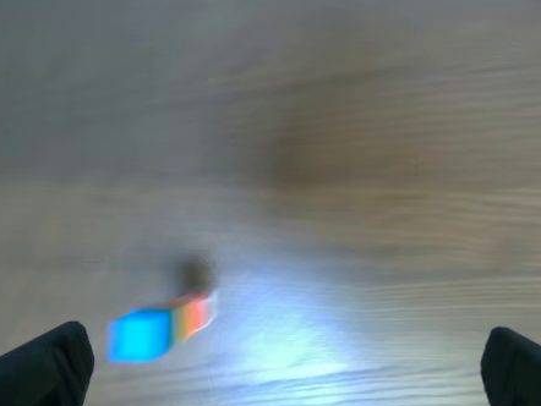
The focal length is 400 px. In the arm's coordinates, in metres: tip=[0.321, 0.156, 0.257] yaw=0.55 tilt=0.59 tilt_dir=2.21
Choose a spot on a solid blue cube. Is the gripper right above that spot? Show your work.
Solid blue cube: at (141, 332)
Spot straight below the gripper: (303, 286)
Error right in the picture ≈ -0.100 m
Error up in the picture ≈ -0.025 m
Picture right, in the arm's axes = (cos(yaw), sin(yaw)) = (cos(0.55), sin(0.55)) = (0.853, 0.523)
Picture up, in the arm's axes = (-sin(yaw), cos(yaw)) = (-0.523, 0.853)
Move = error right × picture right + error up × picture up = -0.100 × (0.853, 0.523) + (-0.025) × (-0.523, 0.853) = (-0.072, -0.074) m
Target = tip + move = (0.321, 0.156) + (-0.072, -0.074) = (0.249, 0.082) m
Length of the move = √((-0.072)² + (-0.074)²) = 0.103 m
Lined up (within 0.02 m)? 0.103 ≥ 0.02, so no
